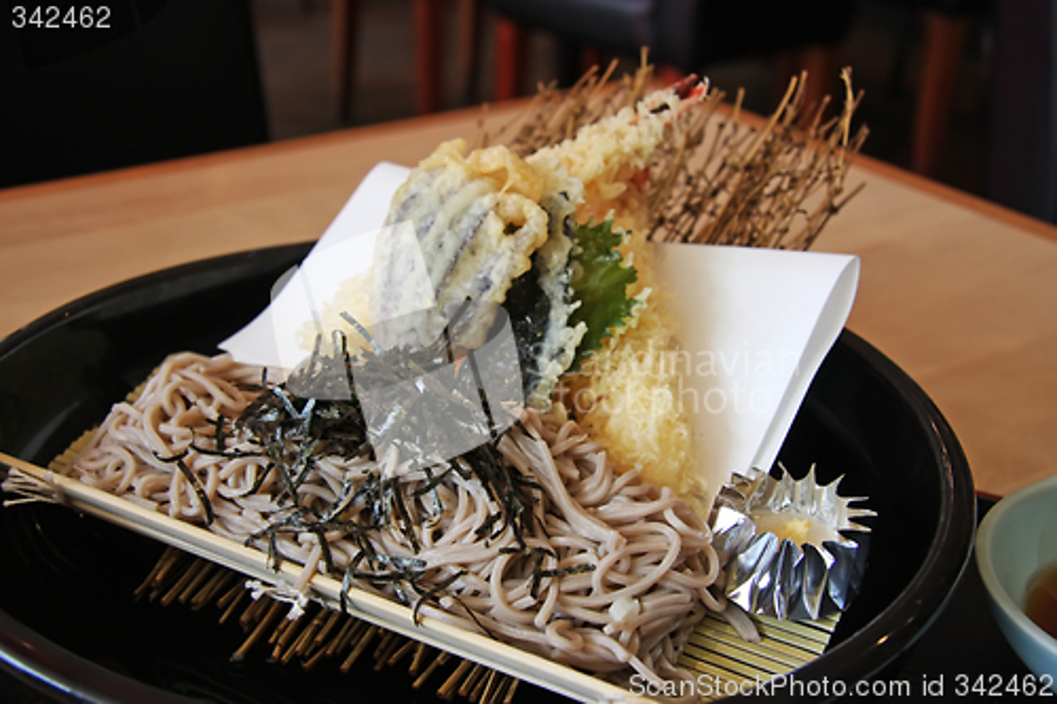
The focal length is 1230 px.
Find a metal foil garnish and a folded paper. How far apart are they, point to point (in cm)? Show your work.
Metal foil garnish: pixel (789, 544), depth ~ 33.0 cm
Folded paper: pixel (709, 303), depth ~ 41.1 cm
Gap across the image ~ 6.8 cm
Depth gap = 41.1 - 33.0 = 8.1 cm
Distance = sqrt(gap across the image**2 + depth gap**2) = sqrt(6.8**2 + 8.1**2) = 10.6 cm
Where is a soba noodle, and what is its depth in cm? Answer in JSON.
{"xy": [478, 569], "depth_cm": 32.8}
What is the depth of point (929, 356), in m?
0.461
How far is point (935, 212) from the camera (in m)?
0.563
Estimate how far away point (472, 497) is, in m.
0.338
